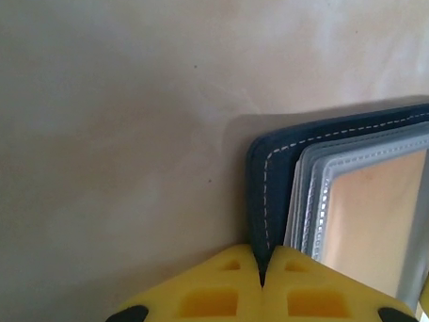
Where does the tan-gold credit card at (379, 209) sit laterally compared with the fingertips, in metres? Right: 0.033 m
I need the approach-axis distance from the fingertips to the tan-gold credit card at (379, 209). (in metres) 0.015 m
